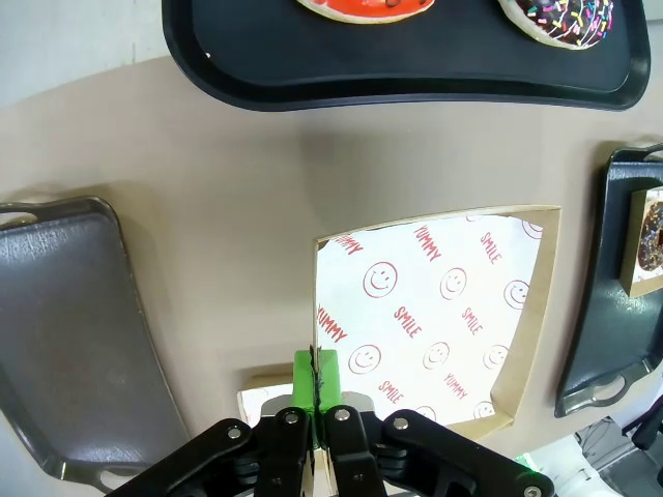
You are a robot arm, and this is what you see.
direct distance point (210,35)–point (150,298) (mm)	243
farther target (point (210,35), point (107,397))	point (107,397)
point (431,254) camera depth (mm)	157
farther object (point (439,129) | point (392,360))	point (439,129)
